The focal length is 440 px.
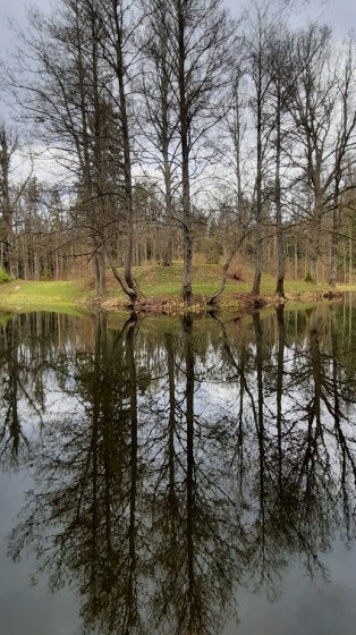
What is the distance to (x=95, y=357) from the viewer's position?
9.34 m

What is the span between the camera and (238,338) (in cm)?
1132

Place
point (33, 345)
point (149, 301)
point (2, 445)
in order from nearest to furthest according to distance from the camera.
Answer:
point (2, 445) → point (33, 345) → point (149, 301)

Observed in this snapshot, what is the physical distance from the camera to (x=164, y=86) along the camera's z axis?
17317 millimetres

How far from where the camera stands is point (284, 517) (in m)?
3.26

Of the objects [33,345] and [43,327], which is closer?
[33,345]

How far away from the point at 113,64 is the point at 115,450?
1598 cm

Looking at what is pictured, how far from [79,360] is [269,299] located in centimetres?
1494

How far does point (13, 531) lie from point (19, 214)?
40.4 meters

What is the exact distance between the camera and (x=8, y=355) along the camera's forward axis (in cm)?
1020

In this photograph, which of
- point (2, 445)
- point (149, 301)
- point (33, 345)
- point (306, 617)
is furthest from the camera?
point (149, 301)

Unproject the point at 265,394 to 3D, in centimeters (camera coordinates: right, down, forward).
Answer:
(126, 109, 636)

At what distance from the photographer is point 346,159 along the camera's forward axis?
25.6 metres

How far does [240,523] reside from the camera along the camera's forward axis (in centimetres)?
321

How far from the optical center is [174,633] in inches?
90.1

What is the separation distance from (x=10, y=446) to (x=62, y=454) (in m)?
0.81

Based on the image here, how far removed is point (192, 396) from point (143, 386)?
0.91 metres

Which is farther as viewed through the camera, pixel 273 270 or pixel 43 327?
pixel 273 270

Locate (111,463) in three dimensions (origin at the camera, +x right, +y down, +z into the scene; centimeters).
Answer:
(-63, 137, 420)

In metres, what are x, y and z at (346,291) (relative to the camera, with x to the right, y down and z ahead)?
(14.01, -2.18, 36.50)

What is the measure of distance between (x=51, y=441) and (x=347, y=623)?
349 centimetres

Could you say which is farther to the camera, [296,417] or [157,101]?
[157,101]

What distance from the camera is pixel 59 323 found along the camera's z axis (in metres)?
16.6
